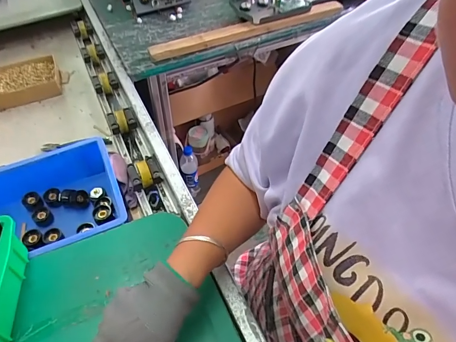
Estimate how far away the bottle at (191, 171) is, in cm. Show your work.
Endpoints: (188, 145), (193, 197)
True size ≈ 19.3 cm
Apparent size = √((193 − 188)² + (197 − 145)²) = 52 px
Focal length ≈ 340 px
Distance from the camera = focal length × true size ÷ apparent size = 340 × 19.3 ÷ 52 = 126.2 cm
